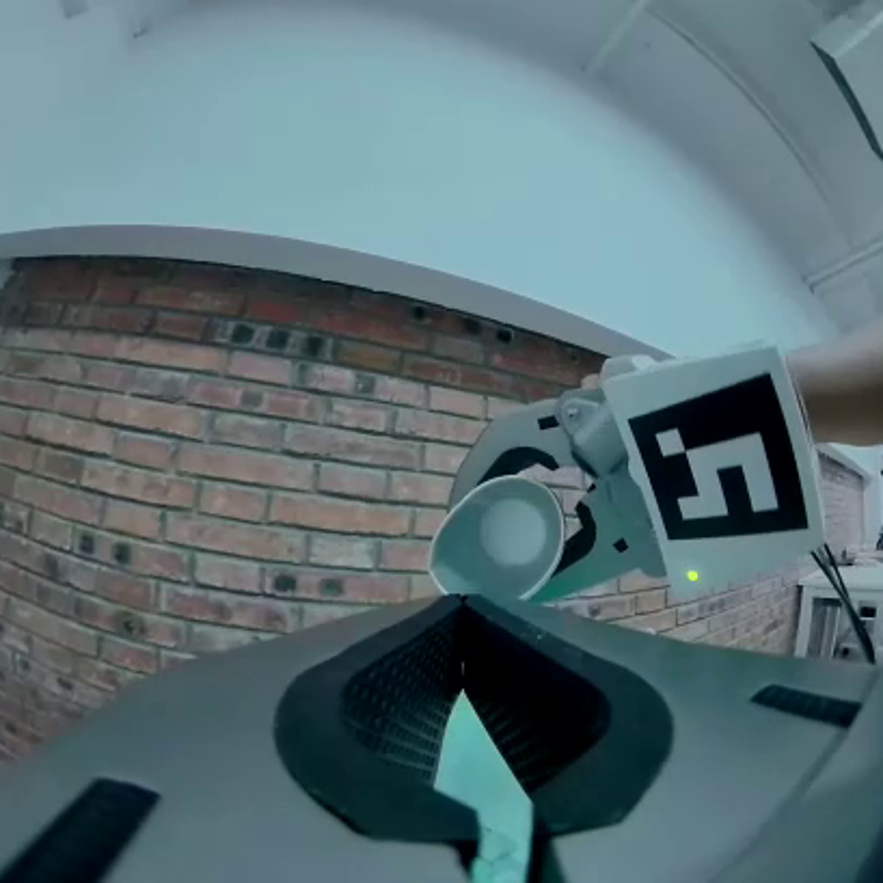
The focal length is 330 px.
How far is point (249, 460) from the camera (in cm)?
47.9
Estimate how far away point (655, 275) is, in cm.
72.1
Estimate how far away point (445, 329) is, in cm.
64.5
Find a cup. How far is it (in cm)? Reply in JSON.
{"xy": [499, 540], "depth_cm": 18.0}
